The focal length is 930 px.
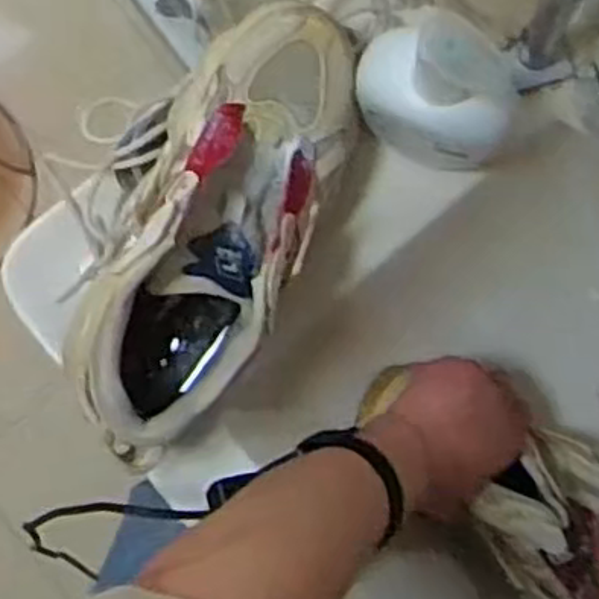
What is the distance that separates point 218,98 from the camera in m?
0.547

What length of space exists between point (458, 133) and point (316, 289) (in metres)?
0.148

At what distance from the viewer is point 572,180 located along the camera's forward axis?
0.691 meters

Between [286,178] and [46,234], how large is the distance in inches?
7.38

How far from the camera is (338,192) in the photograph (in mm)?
615

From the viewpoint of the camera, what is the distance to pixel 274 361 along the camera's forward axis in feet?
2.150

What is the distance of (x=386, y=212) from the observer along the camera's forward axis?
648 mm

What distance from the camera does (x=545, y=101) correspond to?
63.3 centimetres

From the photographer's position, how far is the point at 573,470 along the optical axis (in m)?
0.727

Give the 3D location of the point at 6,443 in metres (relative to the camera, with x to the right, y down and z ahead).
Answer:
(-0.423, 0.207, 1.442)

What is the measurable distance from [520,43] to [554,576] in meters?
0.396

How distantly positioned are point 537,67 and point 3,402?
1.051m

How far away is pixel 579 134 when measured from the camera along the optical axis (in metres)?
0.647

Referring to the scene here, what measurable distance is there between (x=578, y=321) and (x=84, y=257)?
1.335 ft

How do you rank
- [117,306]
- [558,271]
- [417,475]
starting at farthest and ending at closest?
1. [558,271]
2. [417,475]
3. [117,306]

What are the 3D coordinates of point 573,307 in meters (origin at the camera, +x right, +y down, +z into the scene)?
(0.233, 0.008, 0.776)

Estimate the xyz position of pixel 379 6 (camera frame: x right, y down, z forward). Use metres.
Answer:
(0.055, -0.204, 0.637)

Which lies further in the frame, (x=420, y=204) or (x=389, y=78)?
(x=420, y=204)

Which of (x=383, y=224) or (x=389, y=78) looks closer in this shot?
(x=389, y=78)

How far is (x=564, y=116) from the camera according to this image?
2.096 feet

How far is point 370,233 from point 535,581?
29.4 cm

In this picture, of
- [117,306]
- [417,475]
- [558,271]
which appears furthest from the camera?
[558,271]
